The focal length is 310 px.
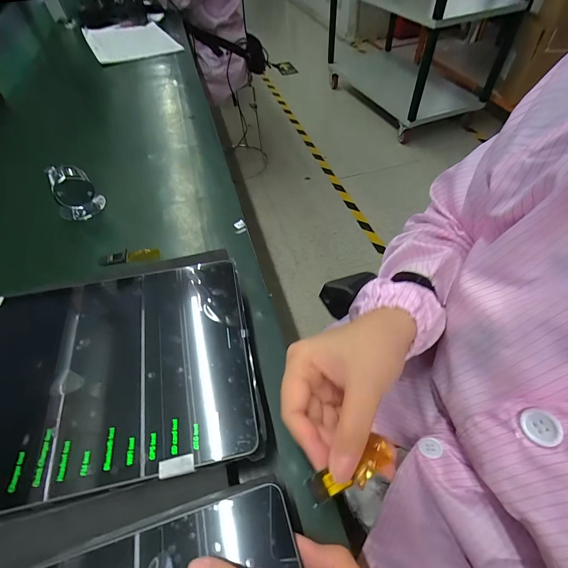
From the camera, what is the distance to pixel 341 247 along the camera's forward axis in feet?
4.633

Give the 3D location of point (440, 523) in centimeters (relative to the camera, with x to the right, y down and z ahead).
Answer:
(13.5, 20.6, 27.1)

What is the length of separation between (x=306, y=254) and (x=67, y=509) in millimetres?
1235

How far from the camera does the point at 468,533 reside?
233 millimetres

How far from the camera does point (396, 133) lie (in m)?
2.314

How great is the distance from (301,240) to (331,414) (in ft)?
4.087

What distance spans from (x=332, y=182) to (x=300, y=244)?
0.588 metres

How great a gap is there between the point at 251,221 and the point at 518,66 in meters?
2.130

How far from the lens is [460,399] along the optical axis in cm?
22.3

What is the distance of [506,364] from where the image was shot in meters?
0.197

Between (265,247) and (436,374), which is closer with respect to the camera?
(436,374)

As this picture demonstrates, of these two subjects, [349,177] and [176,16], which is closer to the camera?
[176,16]

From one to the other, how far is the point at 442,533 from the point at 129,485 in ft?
0.851

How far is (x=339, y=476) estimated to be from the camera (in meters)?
0.179

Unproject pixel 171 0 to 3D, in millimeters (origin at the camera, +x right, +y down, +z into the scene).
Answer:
(-276, -696, 772)

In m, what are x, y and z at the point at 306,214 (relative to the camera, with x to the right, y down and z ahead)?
(0.114, -0.357, 1.611)

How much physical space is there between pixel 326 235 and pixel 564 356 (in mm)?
1314

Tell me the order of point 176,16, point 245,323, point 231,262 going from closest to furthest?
1. point 245,323
2. point 231,262
3. point 176,16

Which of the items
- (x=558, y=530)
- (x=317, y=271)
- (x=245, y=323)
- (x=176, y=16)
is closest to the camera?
(x=558, y=530)

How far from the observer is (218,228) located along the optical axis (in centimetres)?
37.8

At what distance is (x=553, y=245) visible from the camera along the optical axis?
0.189 metres

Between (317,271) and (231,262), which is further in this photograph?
(317,271)

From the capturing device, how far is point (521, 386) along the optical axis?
0.620ft
